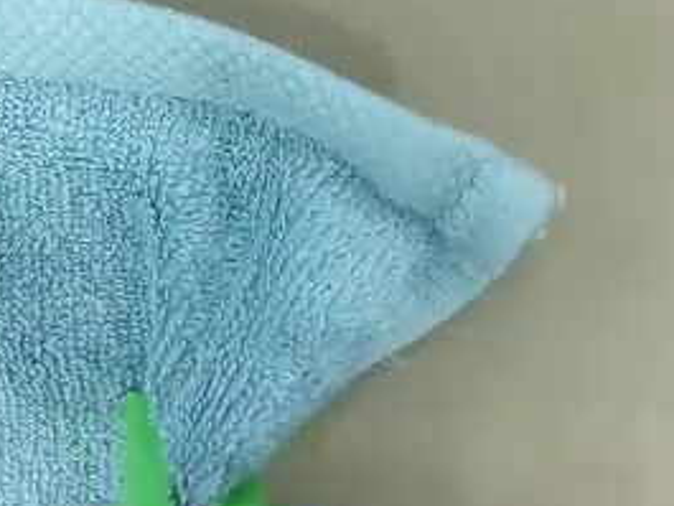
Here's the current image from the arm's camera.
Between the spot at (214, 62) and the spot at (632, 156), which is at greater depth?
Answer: The spot at (632, 156)
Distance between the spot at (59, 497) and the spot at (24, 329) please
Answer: 3.0 cm
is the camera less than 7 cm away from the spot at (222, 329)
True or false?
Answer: False
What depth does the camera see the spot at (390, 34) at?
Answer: 13.3 cm
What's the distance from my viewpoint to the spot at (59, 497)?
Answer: 13.9 cm
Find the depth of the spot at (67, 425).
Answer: 13.5 cm
